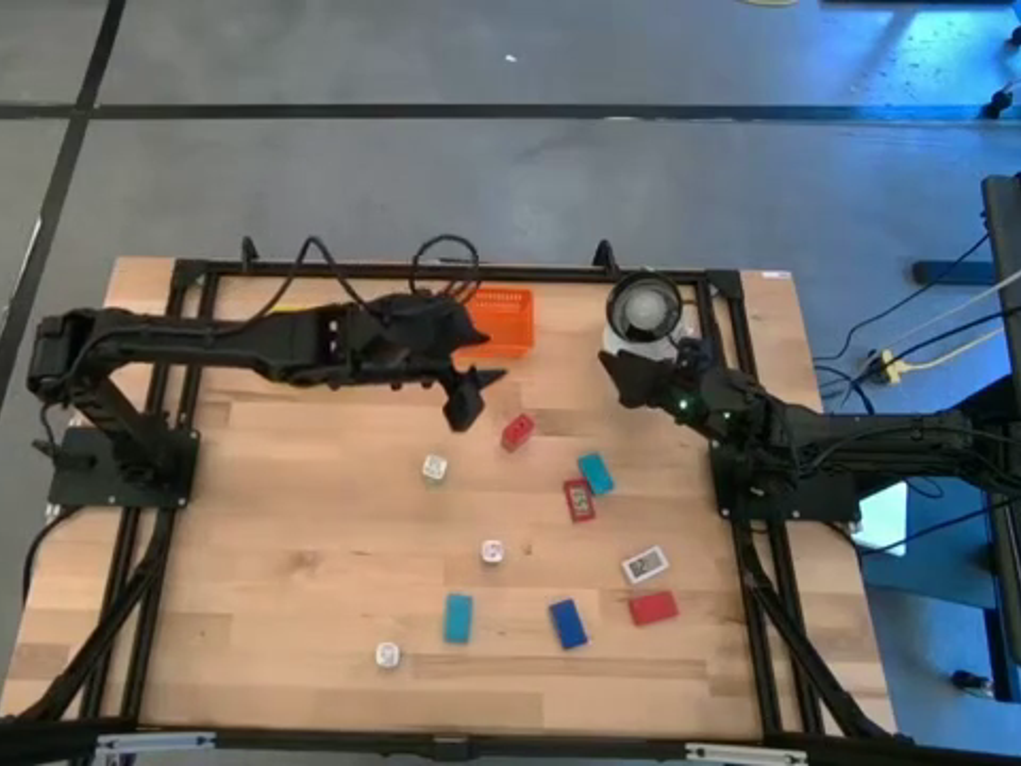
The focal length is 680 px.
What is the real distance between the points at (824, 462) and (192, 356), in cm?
78.2
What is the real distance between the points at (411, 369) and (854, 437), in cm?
53.6
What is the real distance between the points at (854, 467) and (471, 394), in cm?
51.9
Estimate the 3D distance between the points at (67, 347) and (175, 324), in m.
0.120
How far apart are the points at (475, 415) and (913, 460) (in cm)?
54.1
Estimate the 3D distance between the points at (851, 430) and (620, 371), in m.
0.287
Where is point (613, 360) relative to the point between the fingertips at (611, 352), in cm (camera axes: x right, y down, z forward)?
-0.9, 1.4, -4.9
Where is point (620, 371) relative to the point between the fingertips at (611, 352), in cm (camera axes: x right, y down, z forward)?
-0.2, 2.9, -5.7
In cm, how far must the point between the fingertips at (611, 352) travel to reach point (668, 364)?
8.6
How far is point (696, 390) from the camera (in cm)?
90.2
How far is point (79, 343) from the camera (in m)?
0.697
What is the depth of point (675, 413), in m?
0.923
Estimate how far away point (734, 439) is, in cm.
88.8
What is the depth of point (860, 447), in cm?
81.5
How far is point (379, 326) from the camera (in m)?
0.650
